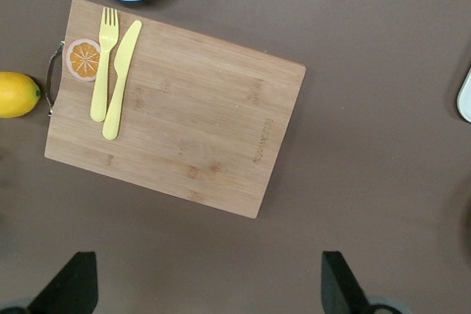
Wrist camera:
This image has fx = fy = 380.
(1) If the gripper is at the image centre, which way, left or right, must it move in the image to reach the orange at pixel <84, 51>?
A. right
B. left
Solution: B
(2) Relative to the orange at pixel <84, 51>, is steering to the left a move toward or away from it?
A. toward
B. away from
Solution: A
